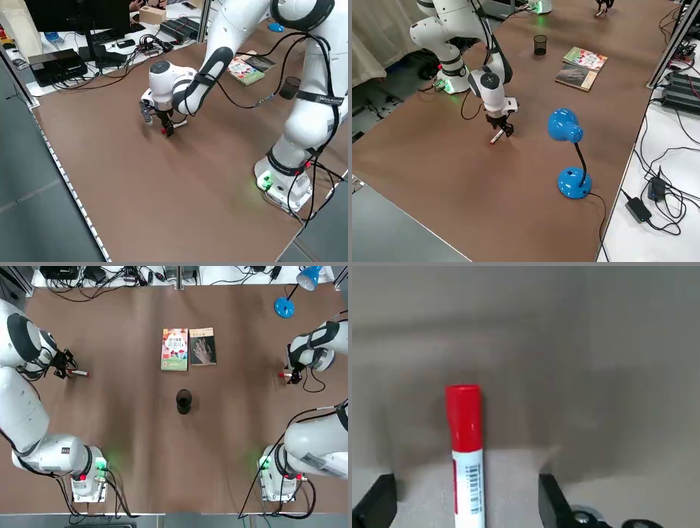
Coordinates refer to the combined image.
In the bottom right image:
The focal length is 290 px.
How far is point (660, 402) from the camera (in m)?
0.138
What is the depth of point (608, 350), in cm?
13.8
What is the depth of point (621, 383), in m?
0.139
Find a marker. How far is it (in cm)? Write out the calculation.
Location: (464, 449)
Endpoints: (453, 473), (482, 472)
Size in pixels = sqrt((482 - 453)^2 + (473 - 472)^2) = 29 px
Actual size: about 1.4 cm
Distance from the camera = focal length * actual size / size in pixels = 290 * 1.4 / 29 = 14.0 cm
